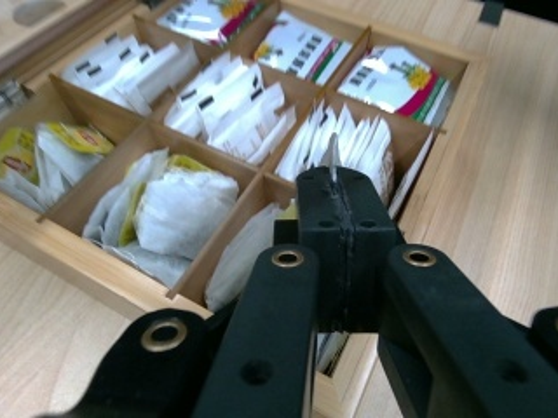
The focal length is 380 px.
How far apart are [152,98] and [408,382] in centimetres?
20.7

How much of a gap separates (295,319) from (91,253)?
4.94 inches

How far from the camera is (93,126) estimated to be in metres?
0.236

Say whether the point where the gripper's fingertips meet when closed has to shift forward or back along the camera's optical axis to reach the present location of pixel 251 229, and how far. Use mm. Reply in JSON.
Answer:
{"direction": "forward", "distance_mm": 78}

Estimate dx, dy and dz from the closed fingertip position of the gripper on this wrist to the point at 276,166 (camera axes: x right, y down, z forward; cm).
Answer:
(-1.3, -1.7, 8.1)

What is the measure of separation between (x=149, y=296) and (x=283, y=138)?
98 millimetres

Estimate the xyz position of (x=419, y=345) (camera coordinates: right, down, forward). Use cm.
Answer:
(2.4, 2.3, 6.3)

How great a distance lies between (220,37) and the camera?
255 millimetres

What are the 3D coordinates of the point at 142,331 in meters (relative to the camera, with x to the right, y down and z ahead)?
(-0.022, 0.020, 0.063)

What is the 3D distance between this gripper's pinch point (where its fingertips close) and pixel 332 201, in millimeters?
4

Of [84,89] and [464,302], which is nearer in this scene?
[464,302]

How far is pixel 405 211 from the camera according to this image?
0.169 metres

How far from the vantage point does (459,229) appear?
9.76 inches

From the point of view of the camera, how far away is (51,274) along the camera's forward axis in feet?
0.771

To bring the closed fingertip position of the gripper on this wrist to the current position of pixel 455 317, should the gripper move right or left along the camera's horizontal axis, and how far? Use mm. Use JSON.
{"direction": "right", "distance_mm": 17}

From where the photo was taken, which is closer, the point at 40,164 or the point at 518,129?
the point at 40,164

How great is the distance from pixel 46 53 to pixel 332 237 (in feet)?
0.717

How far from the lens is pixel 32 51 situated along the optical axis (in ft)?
0.703

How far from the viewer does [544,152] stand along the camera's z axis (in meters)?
0.284

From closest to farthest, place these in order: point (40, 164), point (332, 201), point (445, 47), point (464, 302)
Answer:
point (464, 302) < point (332, 201) < point (40, 164) < point (445, 47)

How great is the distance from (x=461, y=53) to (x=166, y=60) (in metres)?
0.184

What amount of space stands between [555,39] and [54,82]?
1.458 feet

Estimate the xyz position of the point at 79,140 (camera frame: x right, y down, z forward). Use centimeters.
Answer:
(-11.0, -3.8, 21.6)

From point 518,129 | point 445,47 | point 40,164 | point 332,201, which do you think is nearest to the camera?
point 332,201

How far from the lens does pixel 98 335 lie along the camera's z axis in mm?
215

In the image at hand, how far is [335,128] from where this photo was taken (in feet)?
0.661

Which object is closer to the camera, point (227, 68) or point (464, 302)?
point (464, 302)
